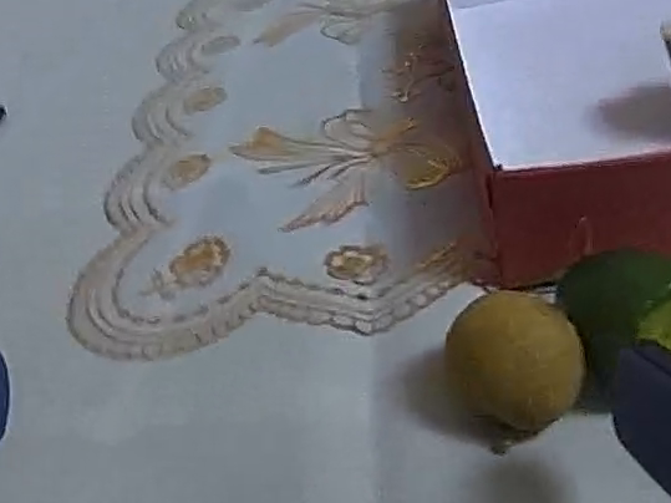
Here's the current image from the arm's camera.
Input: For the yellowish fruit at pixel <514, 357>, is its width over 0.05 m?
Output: No.
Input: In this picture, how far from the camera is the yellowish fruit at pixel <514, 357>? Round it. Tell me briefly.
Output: Estimated at 0.17 m.
